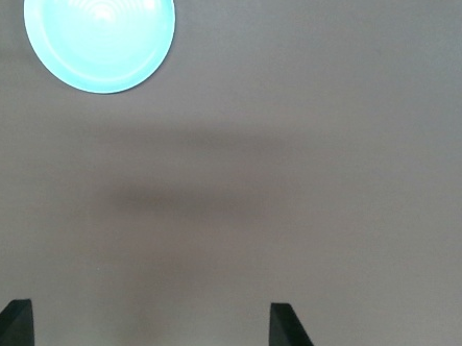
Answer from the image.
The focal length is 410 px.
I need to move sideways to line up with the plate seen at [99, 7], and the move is 0.089 meters to the left.
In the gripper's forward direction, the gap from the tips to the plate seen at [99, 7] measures 0.369 meters.
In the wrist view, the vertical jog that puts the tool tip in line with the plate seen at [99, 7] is 0.218 meters up.
